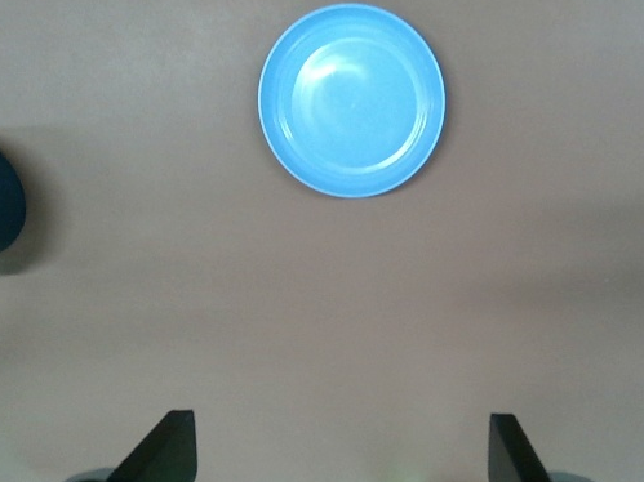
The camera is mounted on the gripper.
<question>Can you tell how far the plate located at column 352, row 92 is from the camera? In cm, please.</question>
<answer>That's 54.4 centimetres.</answer>
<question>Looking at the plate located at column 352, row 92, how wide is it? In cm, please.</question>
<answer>Probably around 19.9 centimetres.</answer>
